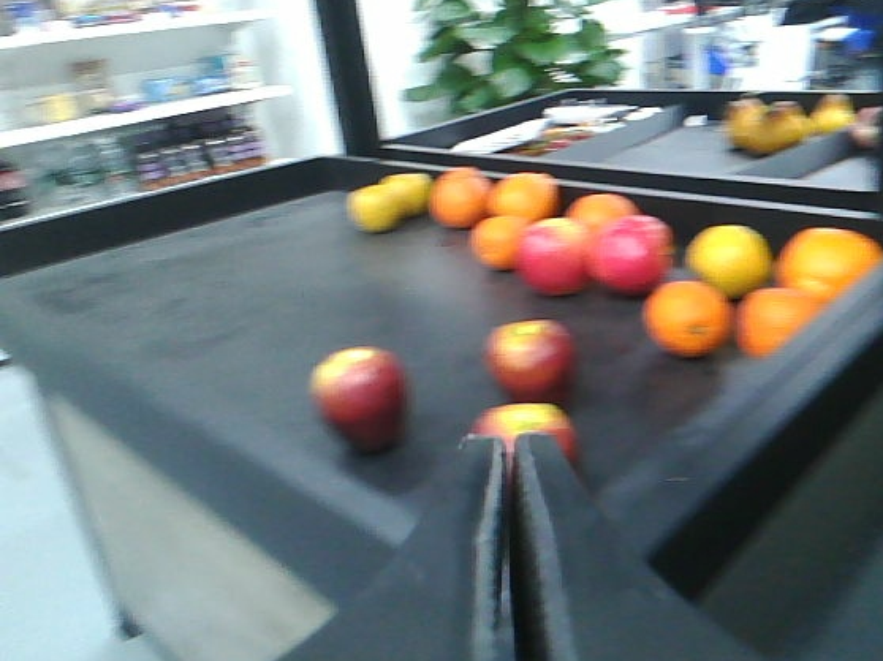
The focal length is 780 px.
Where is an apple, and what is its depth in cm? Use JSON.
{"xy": [356, 385], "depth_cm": 62.8}
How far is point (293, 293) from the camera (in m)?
1.05
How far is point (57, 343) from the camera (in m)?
0.79
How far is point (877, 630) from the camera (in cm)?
43.9
